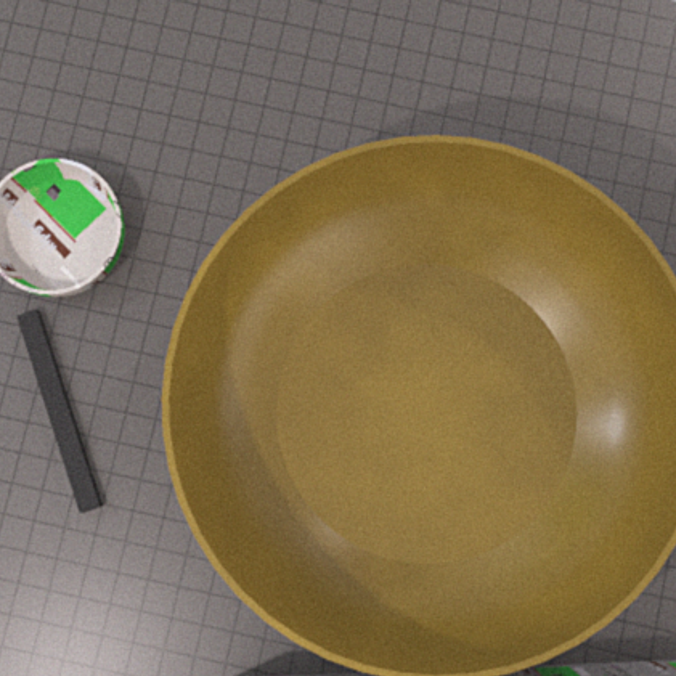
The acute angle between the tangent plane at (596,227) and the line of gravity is 17°.
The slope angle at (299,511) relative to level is 31°.
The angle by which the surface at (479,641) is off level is 61°.
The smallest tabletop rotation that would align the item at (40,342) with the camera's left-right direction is 71°.
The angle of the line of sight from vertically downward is 9°.
